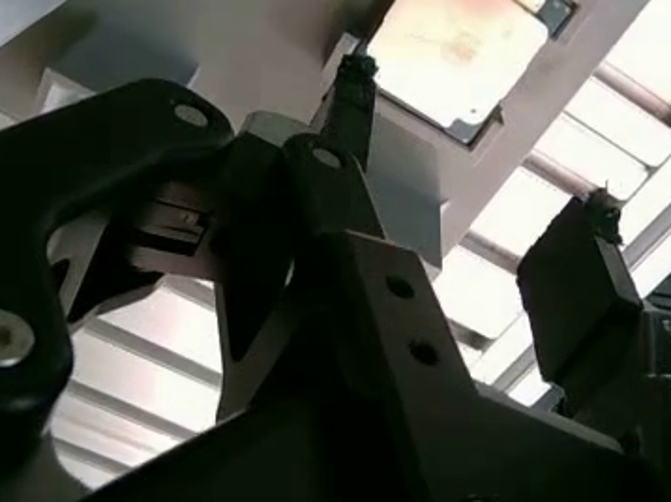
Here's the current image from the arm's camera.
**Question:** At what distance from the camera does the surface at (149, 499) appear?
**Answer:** 0.063 m

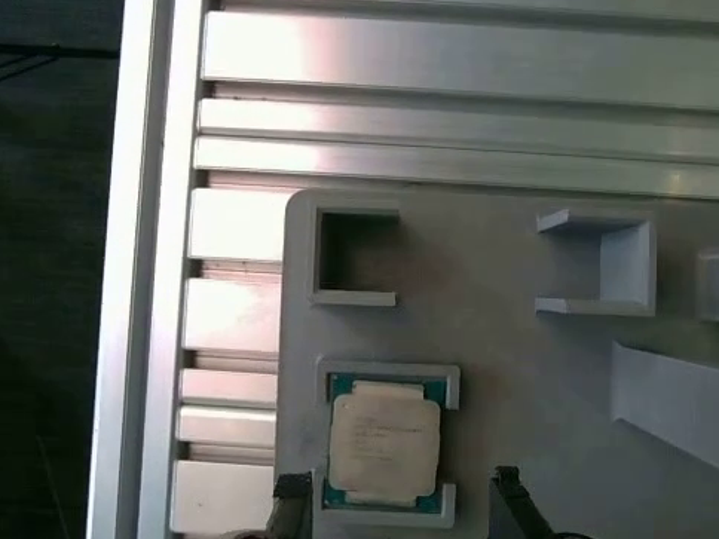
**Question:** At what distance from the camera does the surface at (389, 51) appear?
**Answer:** 0.260 m

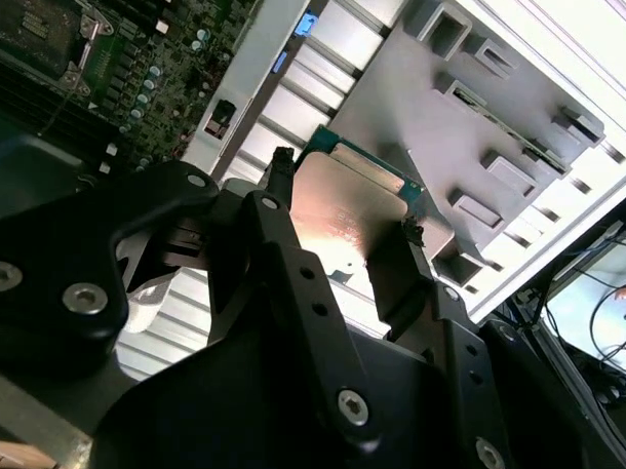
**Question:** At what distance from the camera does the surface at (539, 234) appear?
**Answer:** 0.443 m

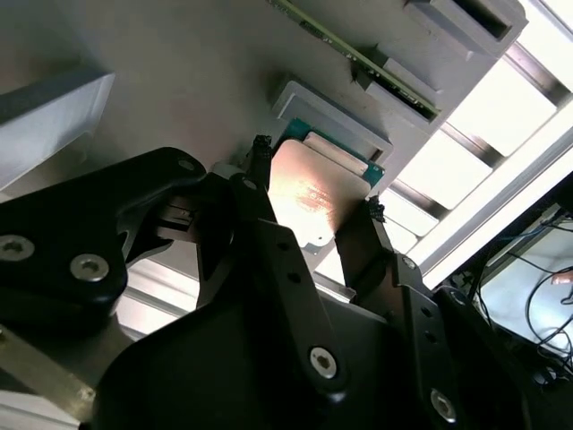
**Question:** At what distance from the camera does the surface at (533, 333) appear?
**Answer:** 1.343 m

